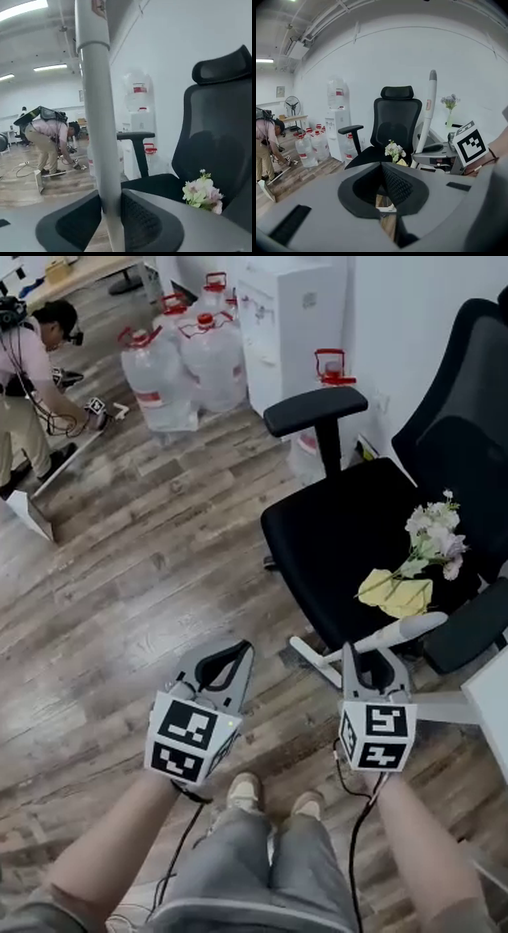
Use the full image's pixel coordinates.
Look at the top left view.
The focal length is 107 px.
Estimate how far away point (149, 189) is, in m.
0.52
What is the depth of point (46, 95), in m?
4.22
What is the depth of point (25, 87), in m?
3.84
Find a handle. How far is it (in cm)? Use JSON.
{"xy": [96, 102], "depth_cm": 7.0}
